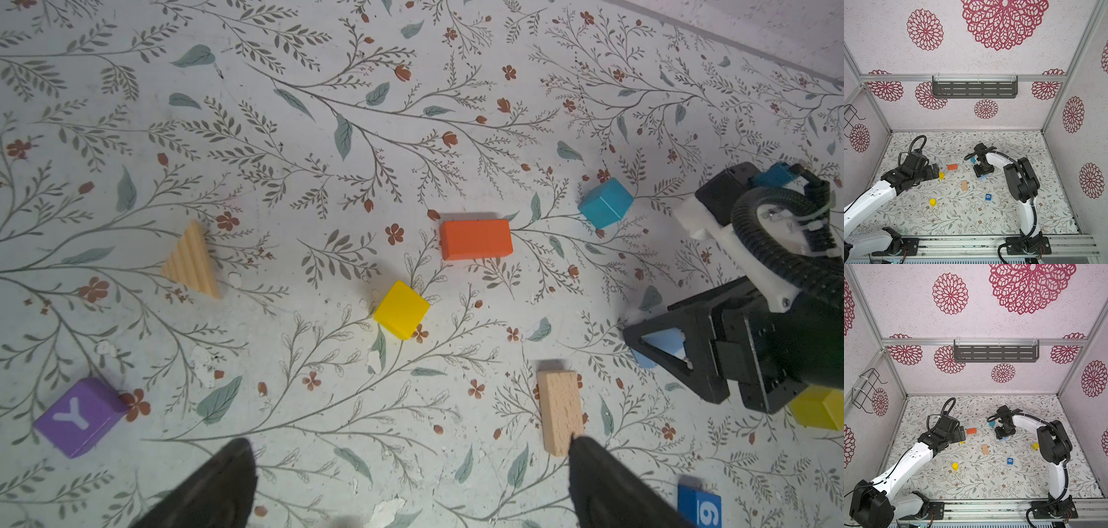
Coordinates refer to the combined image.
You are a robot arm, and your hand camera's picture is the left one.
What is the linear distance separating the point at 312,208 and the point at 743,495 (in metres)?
0.461

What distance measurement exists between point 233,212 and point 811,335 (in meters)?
0.389

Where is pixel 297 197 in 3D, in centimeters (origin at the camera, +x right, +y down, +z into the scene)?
(-10.0, -5.1, 26.8)

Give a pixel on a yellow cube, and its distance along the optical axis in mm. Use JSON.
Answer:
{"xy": [401, 309], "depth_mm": 240}

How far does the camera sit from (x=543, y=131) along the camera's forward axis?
351 millimetres

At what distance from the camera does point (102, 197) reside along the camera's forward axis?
0.760 feet

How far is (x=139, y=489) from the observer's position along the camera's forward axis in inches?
8.00

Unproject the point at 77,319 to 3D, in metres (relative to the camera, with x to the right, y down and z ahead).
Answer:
(-0.224, 0.034, 0.213)

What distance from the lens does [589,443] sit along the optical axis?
8.8cm

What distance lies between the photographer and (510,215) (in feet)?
1.041

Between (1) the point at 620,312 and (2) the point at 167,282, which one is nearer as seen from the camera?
(2) the point at 167,282

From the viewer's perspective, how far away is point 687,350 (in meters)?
0.249

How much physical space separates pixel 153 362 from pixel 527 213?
316 mm

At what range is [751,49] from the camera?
1.672ft

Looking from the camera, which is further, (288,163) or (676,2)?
(676,2)

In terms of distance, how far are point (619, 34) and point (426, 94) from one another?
27.8 centimetres

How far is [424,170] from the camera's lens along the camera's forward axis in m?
0.304

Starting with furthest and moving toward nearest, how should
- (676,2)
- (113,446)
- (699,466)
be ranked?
(676,2) → (699,466) → (113,446)

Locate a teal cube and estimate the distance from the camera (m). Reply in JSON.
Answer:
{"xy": [605, 204], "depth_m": 0.314}
